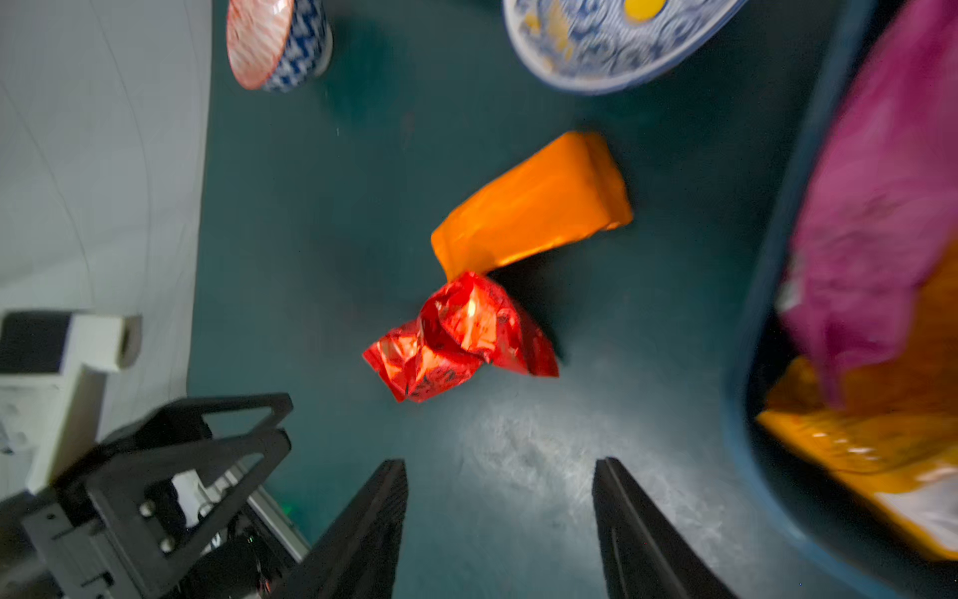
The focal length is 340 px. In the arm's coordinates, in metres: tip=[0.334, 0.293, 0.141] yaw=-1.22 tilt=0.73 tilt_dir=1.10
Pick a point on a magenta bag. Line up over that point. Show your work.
Magenta bag: pixel (879, 210)
Where the gripper would land: (596, 393)
Offset right in the image ≈ 0.094 m
Offset up in the image ≈ 0.072 m
Image right, in the arm's axes = (cos(yaw), sin(yaw)) = (cos(-1.22), sin(-1.22)) = (0.344, -0.939)
Image up, in the arm's axes = (-sin(yaw), cos(yaw)) = (0.939, 0.344)
Move = offset right * image right + offset up * image up = 0.094 * (0.344, -0.939) + 0.072 * (0.939, 0.344) = (0.100, -0.063) m
Target = tip + move = (0.334, 0.293) + (0.100, -0.063) = (0.434, 0.230) m
Distance to move = sqrt(0.100^2 + (-0.063)^2) = 0.118 m
Already lined up (within 0.02 m)? 0.118 >= 0.02, so no
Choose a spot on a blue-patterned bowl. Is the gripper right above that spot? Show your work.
Blue-patterned bowl: pixel (597, 46)
Where the gripper would land: (596, 393)
Offset right in the image ≈ 0.011 m
Offset up in the image ≈ 0.179 m
Image right, in the arm's axes = (cos(yaw), sin(yaw)) = (cos(-1.22), sin(-1.22)) = (0.344, -0.939)
Image up, in the arm's axes = (-sin(yaw), cos(yaw)) = (0.939, 0.344)
Move = offset right * image right + offset up * image up = 0.011 * (0.344, -0.939) + 0.179 * (0.939, 0.344) = (0.172, 0.051) m
Target = tip + move = (0.334, 0.293) + (0.172, 0.051) = (0.506, 0.344) m
Distance to move = sqrt(0.172^2 + 0.051^2) = 0.179 m
Lined up (within 0.02 m)? 0.179 >= 0.02, so no
